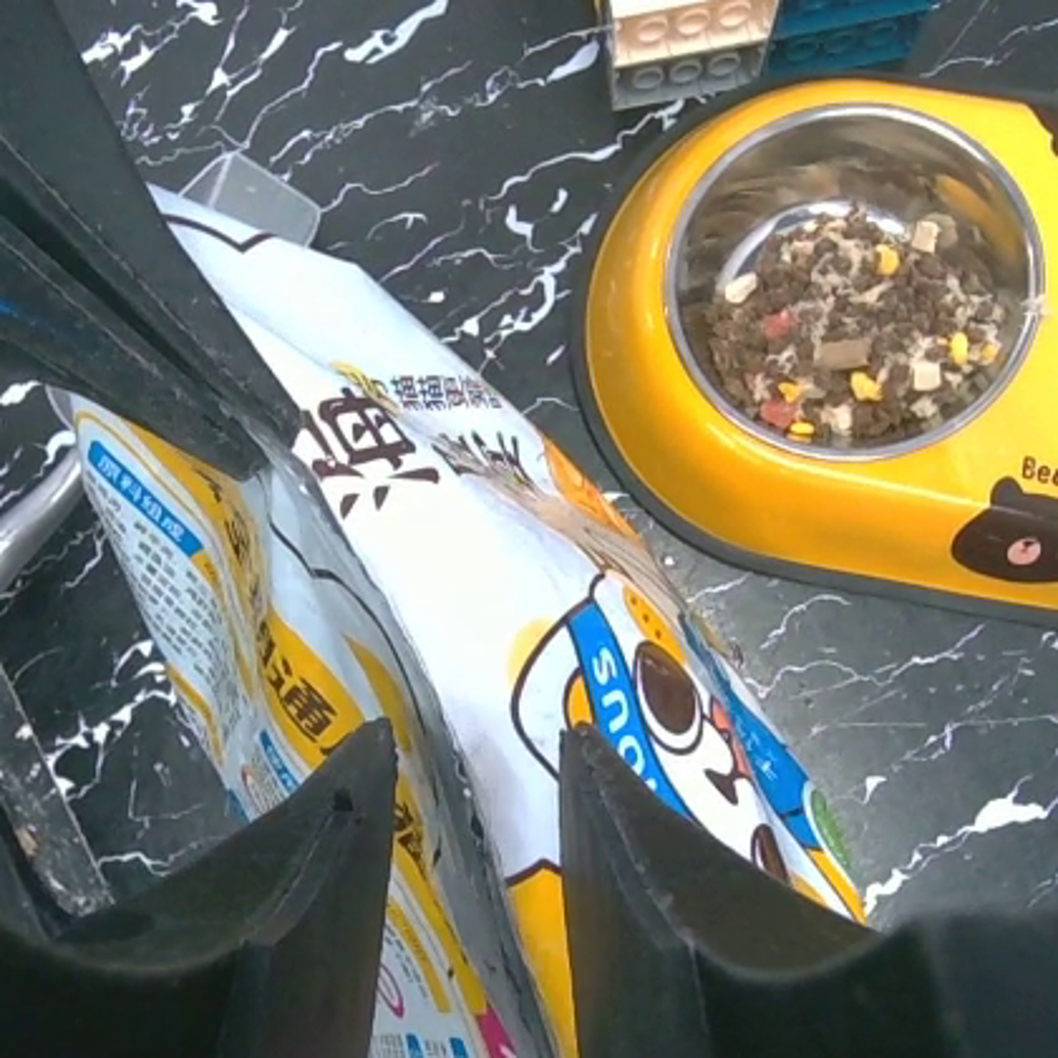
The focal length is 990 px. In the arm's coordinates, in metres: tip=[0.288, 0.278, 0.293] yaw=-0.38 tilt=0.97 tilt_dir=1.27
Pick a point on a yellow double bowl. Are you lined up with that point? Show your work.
Yellow double bowl: at (1056, 502)
Spot straight below the gripper: (557, 724)
Offset right in the image ≈ 0.186 m
Offset up in the image ≈ 0.081 m
Image right, in the arm's axes = (cos(yaw), sin(yaw)) = (cos(-0.38), sin(-0.38)) = (0.929, -0.371)
Image up, in the arm's axes = (-sin(yaw), cos(yaw)) = (0.371, 0.929)
Move = offset right × image right + offset up × image up = 0.186 × (0.929, -0.371) + 0.081 × (0.371, 0.929) = (0.203, 0.006) m
Goal = tip + move = (0.288, 0.278) + (0.203, 0.006) = (0.491, 0.284) m
Length of the move = √(0.203² + 0.006²) = 0.203 m
Lined up (within 0.02 m)? 0.203 ≥ 0.02, so no
